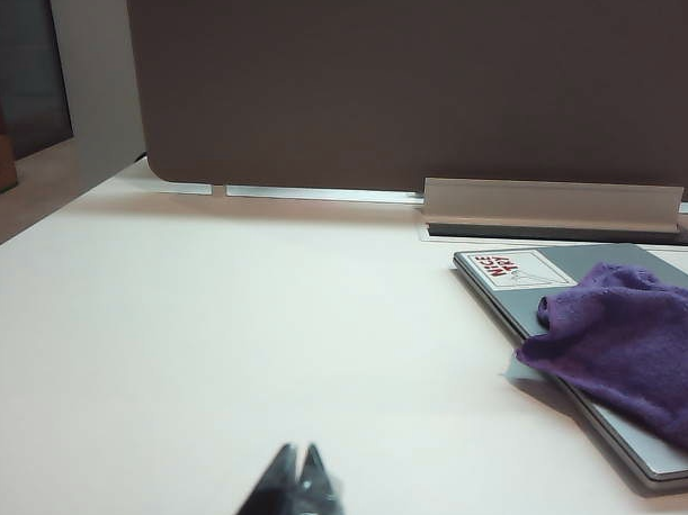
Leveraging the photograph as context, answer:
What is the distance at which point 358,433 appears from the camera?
342mm

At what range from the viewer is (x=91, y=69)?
1916mm

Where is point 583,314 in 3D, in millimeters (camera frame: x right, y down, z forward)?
(175, 42, 373)

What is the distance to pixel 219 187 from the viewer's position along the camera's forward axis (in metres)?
0.806

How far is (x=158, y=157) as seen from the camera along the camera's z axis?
775 millimetres

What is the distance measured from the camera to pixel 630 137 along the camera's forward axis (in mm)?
729

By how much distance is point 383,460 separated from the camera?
322 millimetres

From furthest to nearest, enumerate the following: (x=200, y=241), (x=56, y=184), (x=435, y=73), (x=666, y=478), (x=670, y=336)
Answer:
1. (x=56, y=184)
2. (x=435, y=73)
3. (x=200, y=241)
4. (x=670, y=336)
5. (x=666, y=478)

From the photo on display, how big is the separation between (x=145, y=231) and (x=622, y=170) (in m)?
0.679

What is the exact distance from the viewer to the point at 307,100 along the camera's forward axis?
722 millimetres

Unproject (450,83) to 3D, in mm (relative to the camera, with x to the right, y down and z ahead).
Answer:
(147, -239, 704)

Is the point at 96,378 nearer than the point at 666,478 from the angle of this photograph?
No

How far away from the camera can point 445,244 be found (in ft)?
2.144

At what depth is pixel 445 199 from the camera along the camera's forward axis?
75.6 centimetres

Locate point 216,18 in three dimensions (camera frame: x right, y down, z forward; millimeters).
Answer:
(-167, -314, 677)

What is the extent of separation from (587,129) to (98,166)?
194.6 centimetres

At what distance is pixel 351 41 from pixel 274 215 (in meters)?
0.260

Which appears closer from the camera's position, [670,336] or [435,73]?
[670,336]

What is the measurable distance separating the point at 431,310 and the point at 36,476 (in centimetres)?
33.9

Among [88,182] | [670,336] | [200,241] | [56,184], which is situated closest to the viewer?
[670,336]

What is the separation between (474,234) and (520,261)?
0.141 metres

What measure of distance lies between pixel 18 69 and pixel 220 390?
3.935m
